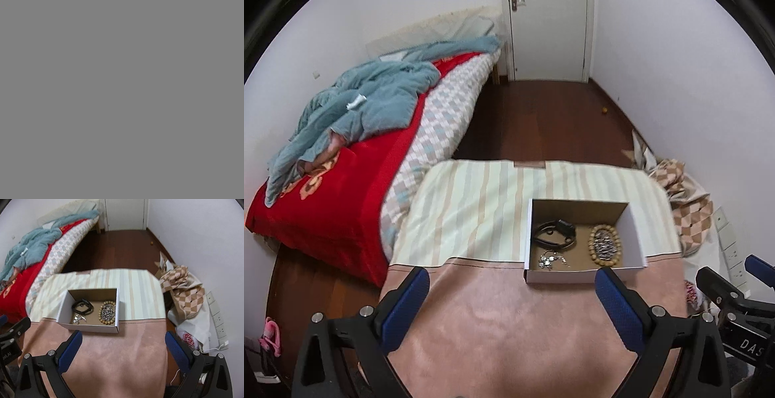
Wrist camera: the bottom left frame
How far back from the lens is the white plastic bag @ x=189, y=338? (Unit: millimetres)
499 millimetres.
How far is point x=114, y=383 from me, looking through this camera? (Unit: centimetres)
20.9 centimetres.
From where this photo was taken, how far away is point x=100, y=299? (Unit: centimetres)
34.9 centimetres.
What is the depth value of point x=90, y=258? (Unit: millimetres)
1277 millimetres.
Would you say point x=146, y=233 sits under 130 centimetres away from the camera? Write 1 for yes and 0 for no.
0
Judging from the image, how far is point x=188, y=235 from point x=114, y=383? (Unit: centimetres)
115.9 centimetres.
